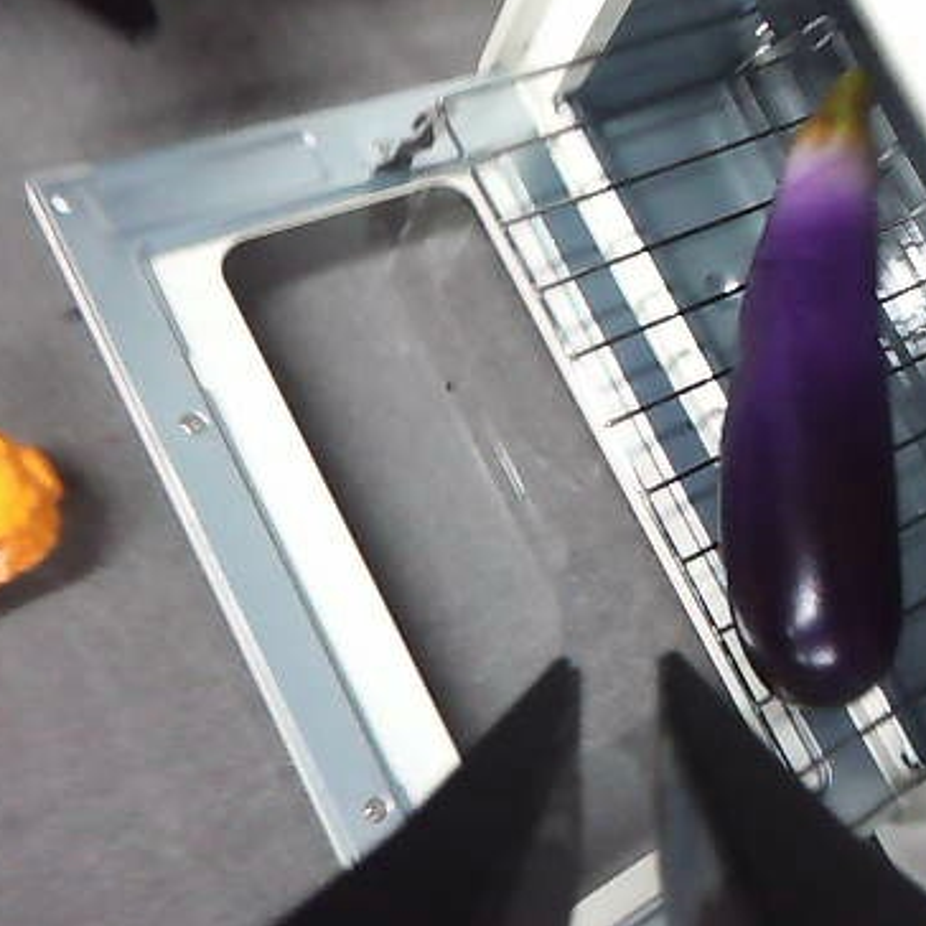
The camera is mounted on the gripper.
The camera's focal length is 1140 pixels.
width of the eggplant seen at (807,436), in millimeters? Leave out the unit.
45

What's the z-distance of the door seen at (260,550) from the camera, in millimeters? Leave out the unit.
334

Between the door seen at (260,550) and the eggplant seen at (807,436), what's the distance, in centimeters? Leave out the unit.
16.1

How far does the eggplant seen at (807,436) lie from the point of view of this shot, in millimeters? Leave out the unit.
313

